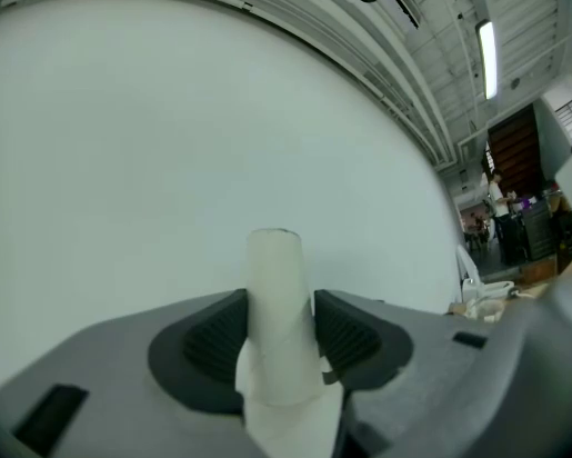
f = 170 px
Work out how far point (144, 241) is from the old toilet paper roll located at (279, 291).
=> 200 mm
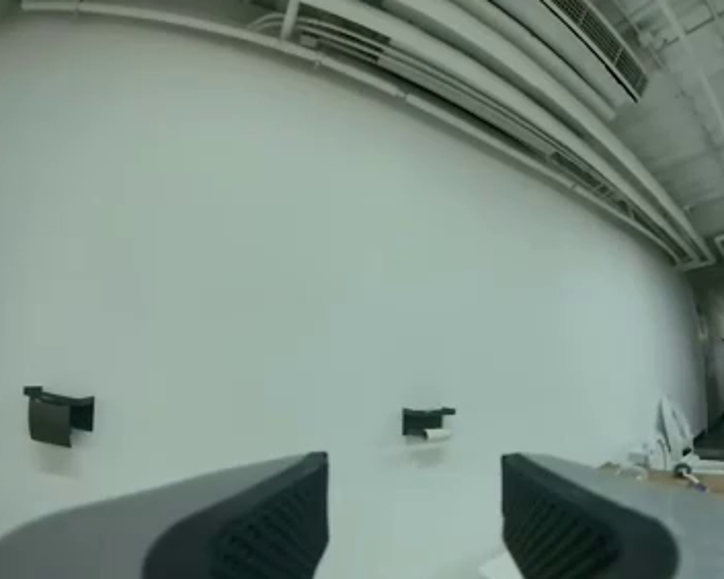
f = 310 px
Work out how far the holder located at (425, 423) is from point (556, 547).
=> 1047 mm
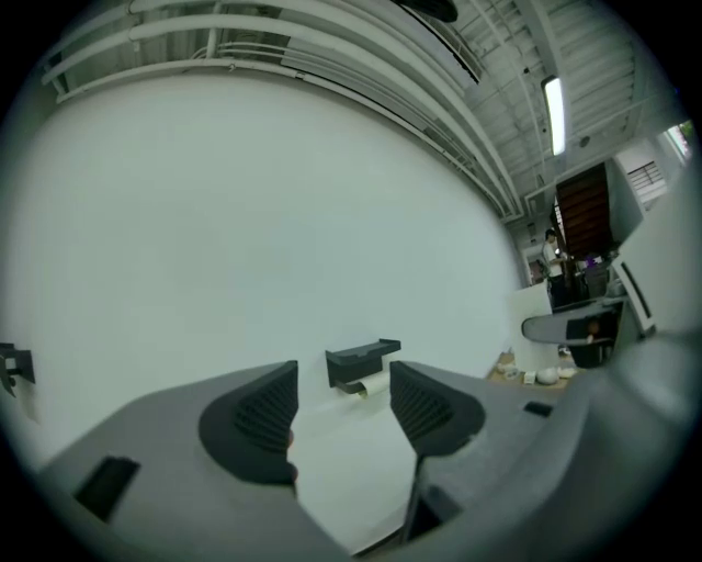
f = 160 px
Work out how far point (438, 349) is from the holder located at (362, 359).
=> 448 mm
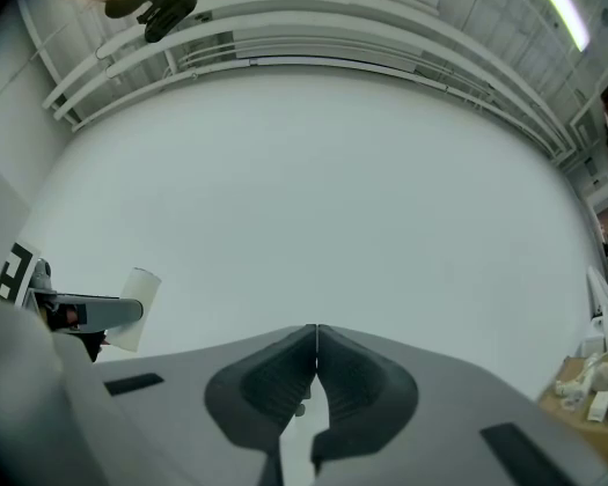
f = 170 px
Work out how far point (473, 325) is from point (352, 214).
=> 452 mm
